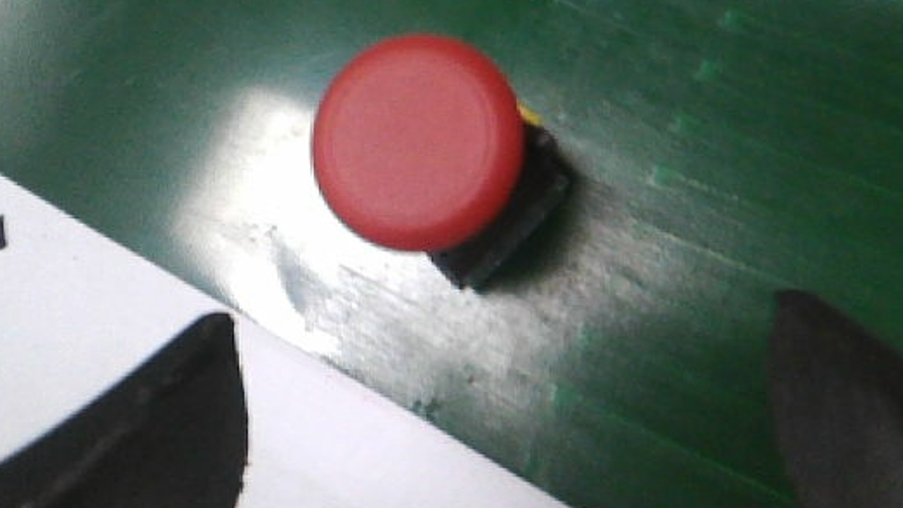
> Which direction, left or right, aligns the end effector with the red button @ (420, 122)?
Left.
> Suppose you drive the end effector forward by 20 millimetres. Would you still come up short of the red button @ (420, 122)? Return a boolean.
True
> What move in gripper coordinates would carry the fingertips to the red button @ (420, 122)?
17 millimetres left, then 21 millimetres up, then 42 millimetres forward.
